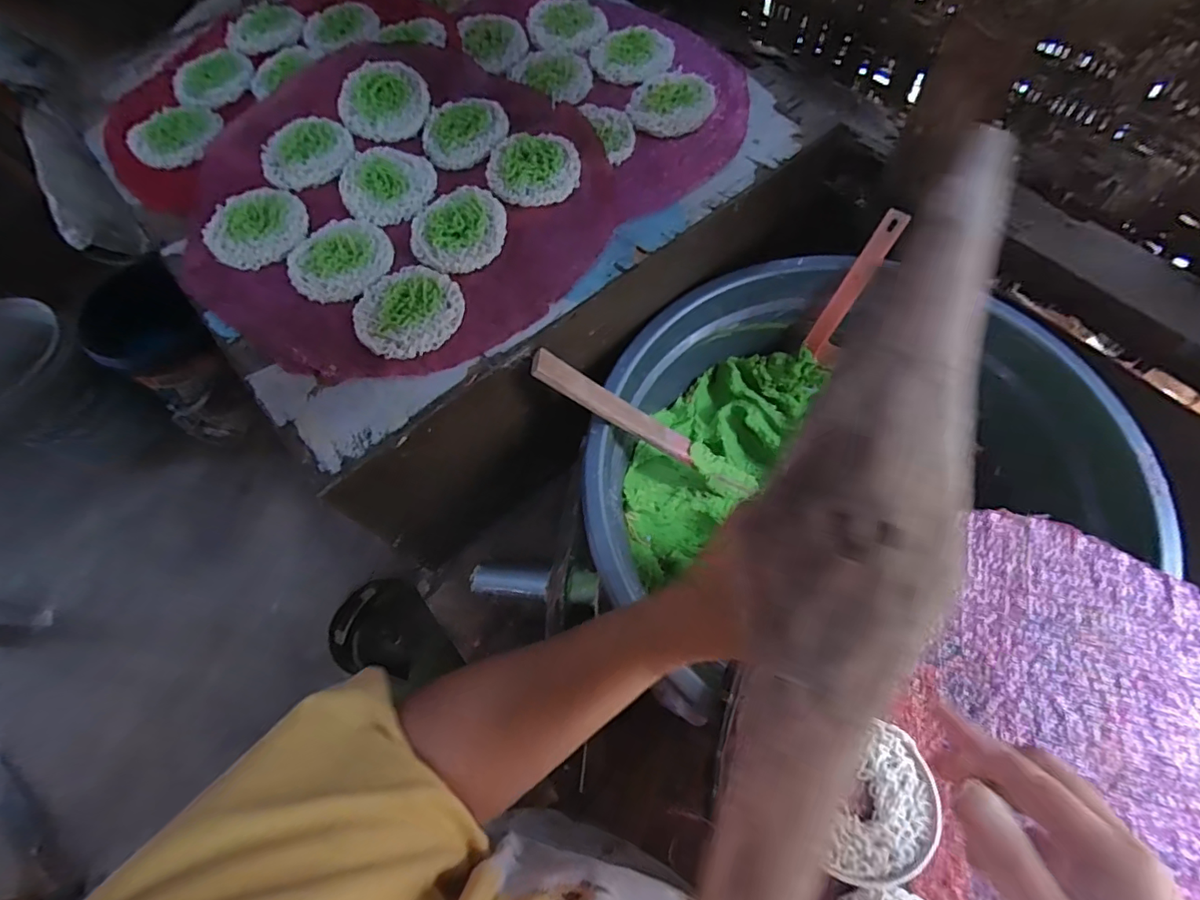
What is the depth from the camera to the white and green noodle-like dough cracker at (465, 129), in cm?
48.3
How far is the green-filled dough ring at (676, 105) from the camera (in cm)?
49.5
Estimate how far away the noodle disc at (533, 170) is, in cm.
45.8
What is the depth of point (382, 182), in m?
0.461
